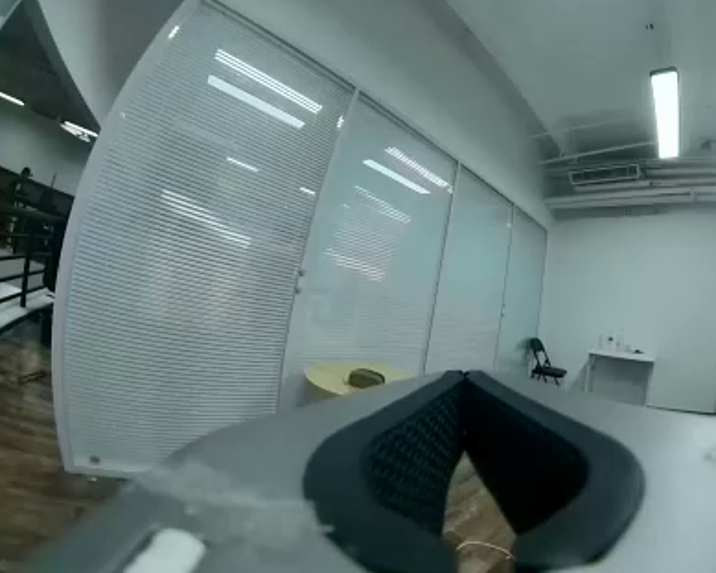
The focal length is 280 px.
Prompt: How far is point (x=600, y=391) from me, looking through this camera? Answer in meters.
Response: 2.79

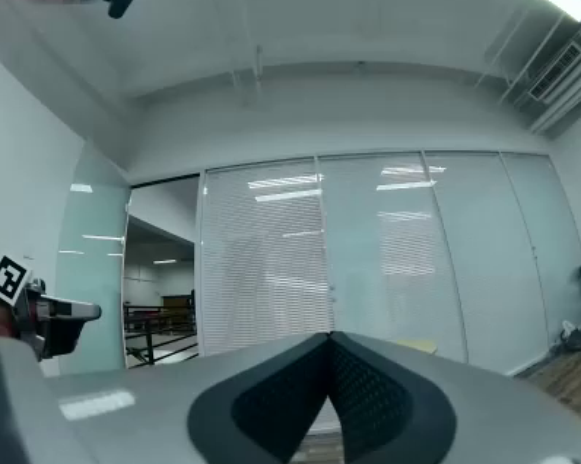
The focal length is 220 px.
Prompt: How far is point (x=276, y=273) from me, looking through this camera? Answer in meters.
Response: 1.92

